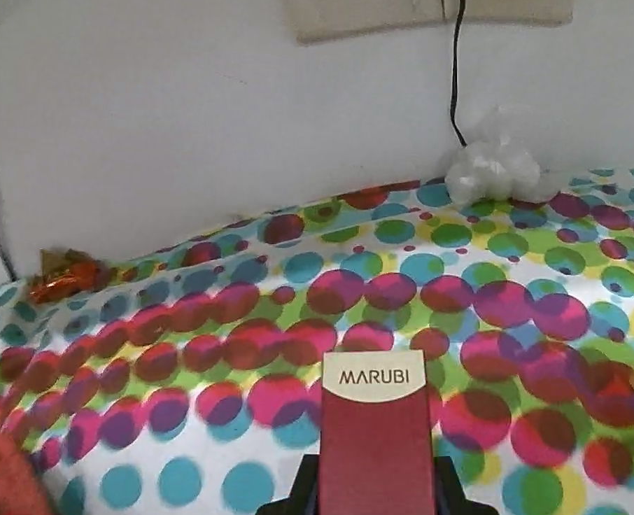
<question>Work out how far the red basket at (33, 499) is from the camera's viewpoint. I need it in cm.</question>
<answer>13.3 centimetres.</answer>
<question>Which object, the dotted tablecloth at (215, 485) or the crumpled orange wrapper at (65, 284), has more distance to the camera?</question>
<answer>The crumpled orange wrapper.</answer>
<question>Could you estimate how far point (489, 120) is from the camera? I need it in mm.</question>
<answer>262 millimetres.</answer>
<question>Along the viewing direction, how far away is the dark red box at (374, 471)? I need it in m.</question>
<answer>0.091 metres.</answer>
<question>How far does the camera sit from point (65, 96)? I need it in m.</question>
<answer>0.237 metres.</answer>
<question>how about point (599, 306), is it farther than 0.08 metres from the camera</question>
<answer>Yes.</answer>
